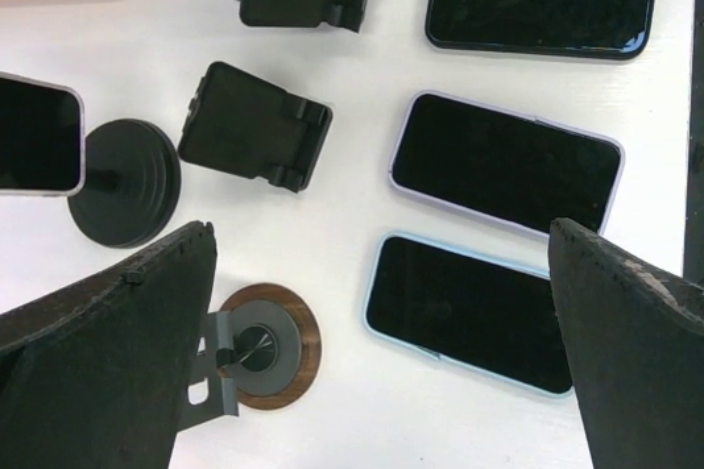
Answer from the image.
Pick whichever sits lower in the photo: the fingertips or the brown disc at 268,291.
The brown disc at 268,291 is lower in the photo.

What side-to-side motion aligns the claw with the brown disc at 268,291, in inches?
It comes to 3.5 inches to the left.

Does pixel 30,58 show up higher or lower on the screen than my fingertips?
Pixel 30,58 is higher in the picture.

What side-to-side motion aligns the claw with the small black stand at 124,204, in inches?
It comes to 8.6 inches to the left.

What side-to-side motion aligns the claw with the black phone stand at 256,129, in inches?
It comes to 3.4 inches to the left.

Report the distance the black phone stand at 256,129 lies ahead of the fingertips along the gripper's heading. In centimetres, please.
Close to 18.8 centimetres.

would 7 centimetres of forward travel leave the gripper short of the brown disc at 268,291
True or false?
true

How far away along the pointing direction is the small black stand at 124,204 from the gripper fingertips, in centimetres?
About 19.6 centimetres, forward only.

